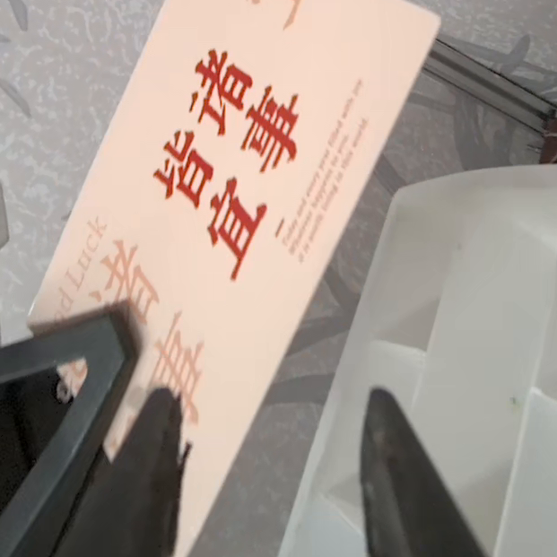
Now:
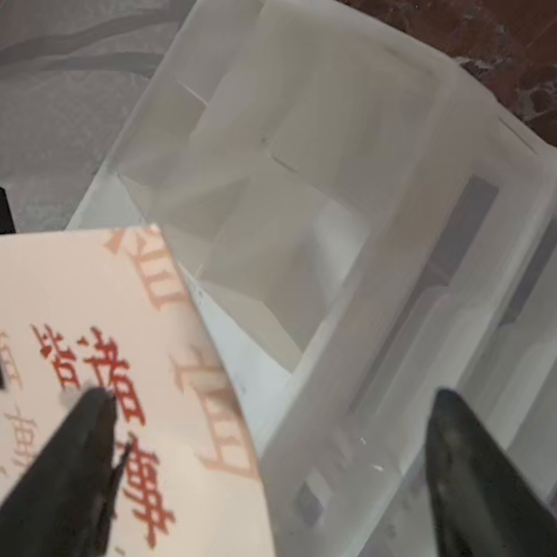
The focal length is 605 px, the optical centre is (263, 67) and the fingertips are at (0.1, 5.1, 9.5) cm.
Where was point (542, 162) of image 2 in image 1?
out of view
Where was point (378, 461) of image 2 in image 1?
out of view
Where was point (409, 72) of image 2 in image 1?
out of view
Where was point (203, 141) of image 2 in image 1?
[430, 405]
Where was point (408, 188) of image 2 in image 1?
out of view
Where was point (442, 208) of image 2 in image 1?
out of view
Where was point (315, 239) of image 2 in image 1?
out of view
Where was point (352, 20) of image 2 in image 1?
out of view
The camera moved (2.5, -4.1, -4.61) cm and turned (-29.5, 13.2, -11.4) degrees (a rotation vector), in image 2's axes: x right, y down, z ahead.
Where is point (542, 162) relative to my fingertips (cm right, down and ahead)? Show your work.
Same point in image 1: out of view, so can't triangulate
Estimated depth ≈ 28.7 cm
Right of the camera ≈ 13.2 cm
Down from the camera ≈ 4.2 cm
Offset = (right, down, depth) − fingertips = (13.2, 4.2, 28.7) − (0.1, 5.1, 9.5) = (13.1, -0.9, 19.2) cm
Is that point where the fingertips would close? no
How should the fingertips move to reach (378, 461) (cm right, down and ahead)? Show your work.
Same point in image 1: out of view, so can't triangulate
Estimated depth ≈ 27.6 cm
Right of the camera ≈ 5.2 cm
Down from the camera ≈ 16.8 cm
Offset = (right, down, depth) − fingertips = (5.2, 16.8, 27.6) − (0.1, 5.1, 9.5) = (5.1, 11.7, 18.1) cm
Is that point where the fingertips would close? no
